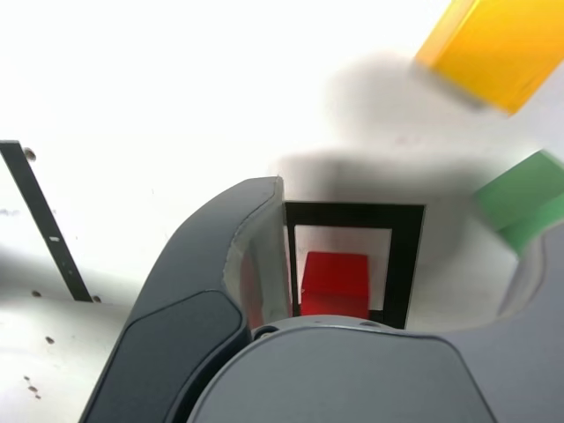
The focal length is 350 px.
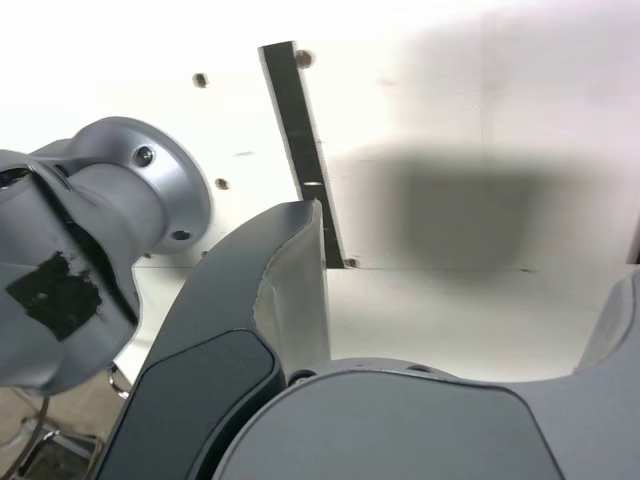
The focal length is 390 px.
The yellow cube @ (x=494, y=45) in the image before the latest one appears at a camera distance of 12.9 cm.
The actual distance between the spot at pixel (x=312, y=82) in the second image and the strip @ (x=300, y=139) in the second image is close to 3.4 cm.
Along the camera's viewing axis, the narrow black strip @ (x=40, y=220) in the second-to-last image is 26.8 cm out.
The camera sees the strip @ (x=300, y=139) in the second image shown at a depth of 22.8 cm.
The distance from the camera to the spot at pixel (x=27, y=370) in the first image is 39.2 cm.
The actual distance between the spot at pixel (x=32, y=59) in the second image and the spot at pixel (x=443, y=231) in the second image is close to 27.7 cm.
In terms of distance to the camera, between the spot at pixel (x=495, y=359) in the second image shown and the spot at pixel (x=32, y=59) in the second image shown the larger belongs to the spot at pixel (x=495, y=359) in the second image shown.
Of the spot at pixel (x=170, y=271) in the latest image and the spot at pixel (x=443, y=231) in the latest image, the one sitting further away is the spot at pixel (x=170, y=271) in the latest image.
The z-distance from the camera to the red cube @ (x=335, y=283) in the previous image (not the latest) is 20.7 cm.
